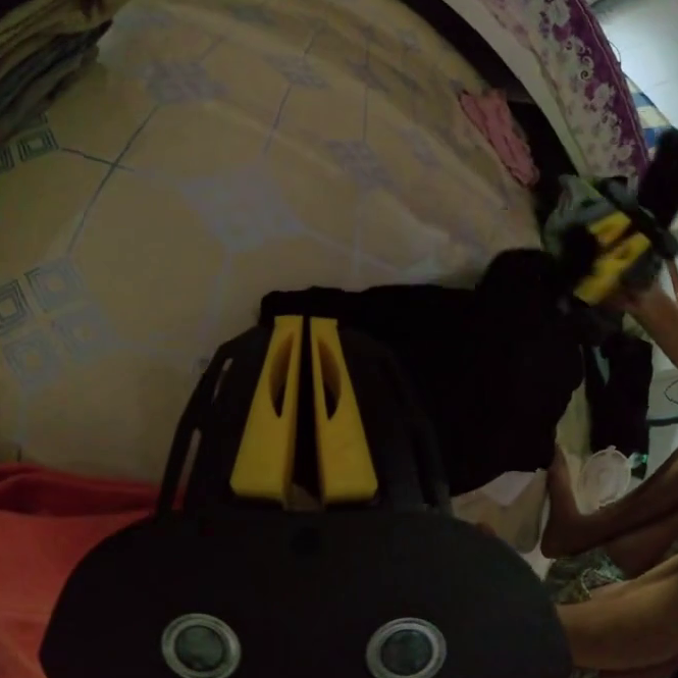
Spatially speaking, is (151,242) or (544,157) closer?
(151,242)

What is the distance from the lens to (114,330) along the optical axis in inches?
6.70

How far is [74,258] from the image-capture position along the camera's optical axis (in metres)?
0.15

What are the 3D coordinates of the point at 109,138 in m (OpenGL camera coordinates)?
(-0.214, 0.187, -0.168)

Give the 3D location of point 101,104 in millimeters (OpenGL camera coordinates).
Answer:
(-239, 236, -159)

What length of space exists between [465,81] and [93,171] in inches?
46.52

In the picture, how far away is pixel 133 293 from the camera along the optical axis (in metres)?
0.18

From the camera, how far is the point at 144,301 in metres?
0.19

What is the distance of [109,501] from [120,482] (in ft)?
0.06

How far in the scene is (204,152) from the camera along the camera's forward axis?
0.743 feet

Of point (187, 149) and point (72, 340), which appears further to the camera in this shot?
point (187, 149)

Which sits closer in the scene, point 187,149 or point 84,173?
point 84,173

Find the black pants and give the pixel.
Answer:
(476, 359)

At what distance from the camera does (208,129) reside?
23.0 centimetres

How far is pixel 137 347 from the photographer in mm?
179

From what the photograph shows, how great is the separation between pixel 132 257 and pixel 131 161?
10.0 centimetres

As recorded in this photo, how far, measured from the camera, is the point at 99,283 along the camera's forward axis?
166 millimetres

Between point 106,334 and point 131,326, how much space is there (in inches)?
0.80
